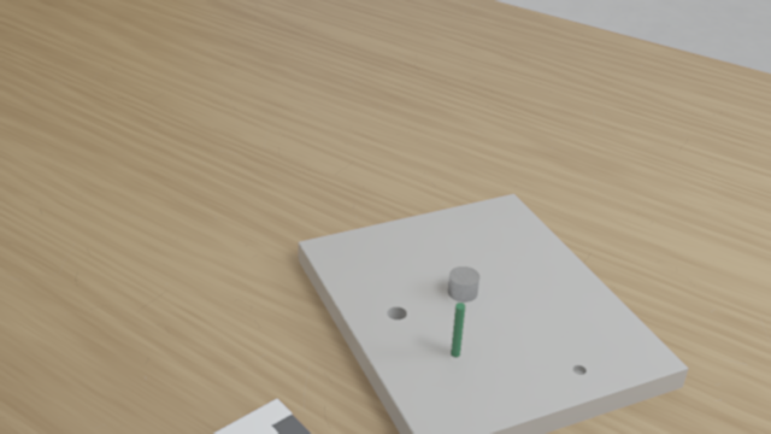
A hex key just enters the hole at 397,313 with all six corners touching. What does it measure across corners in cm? 1.0
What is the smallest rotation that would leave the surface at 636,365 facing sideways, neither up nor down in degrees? 90
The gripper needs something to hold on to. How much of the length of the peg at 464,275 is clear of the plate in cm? 1.1
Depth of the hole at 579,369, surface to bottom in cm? 0.4
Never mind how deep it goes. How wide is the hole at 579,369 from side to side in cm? 0.6
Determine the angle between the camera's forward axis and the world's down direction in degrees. 56
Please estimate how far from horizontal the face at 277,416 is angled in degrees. 0
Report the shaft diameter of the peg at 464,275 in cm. 1.5
